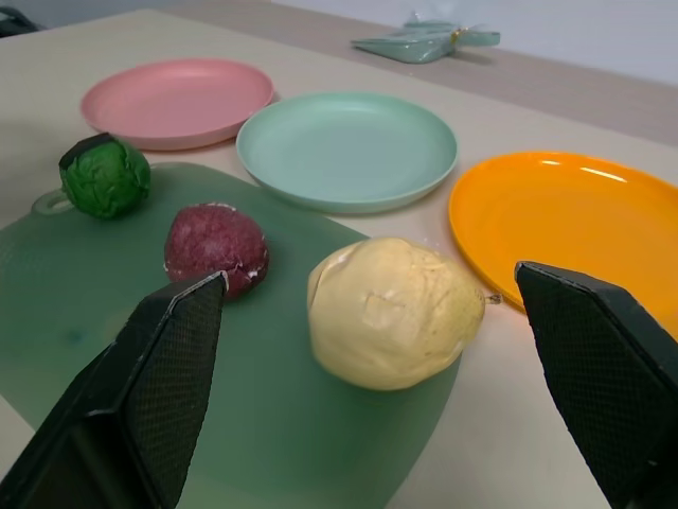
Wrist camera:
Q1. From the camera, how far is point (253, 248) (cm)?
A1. Looking through the camera, point (253, 248) is about 24.1 centimetres away.

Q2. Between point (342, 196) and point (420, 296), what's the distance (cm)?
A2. Measured in 3D, the distance from point (342, 196) to point (420, 296) is 17.3 centimetres.

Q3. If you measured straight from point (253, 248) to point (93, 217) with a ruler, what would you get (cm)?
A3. The straight-line distance between point (253, 248) and point (93, 217) is 15.9 centimetres.

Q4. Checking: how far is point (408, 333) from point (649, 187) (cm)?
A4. In the real scene, point (408, 333) and point (649, 187) are separated by 29.2 centimetres, point to point.

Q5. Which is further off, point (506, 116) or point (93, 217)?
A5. Of the two, point (506, 116) and point (93, 217), the farther is point (506, 116).

